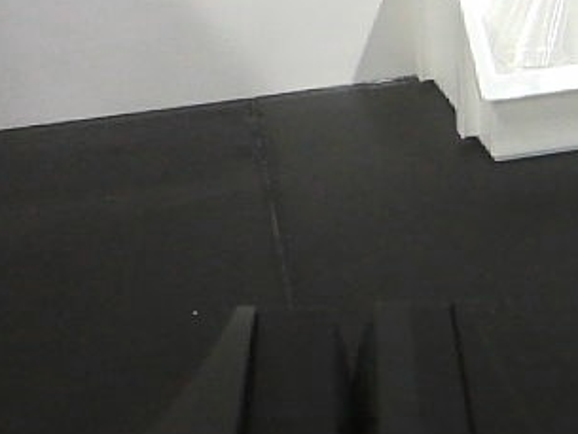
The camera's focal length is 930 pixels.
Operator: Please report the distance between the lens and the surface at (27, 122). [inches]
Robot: 31.6 inches or so.
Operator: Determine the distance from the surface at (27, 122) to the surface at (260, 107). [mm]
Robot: I'd say 197 millimetres.
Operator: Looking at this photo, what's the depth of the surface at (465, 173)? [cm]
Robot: Depth: 61.5 centimetres.
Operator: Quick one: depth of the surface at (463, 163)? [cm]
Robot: Around 63.1 centimetres.
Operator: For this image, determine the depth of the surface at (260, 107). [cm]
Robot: It's roughly 78.1 centimetres from the lens.
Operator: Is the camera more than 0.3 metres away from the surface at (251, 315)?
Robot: no
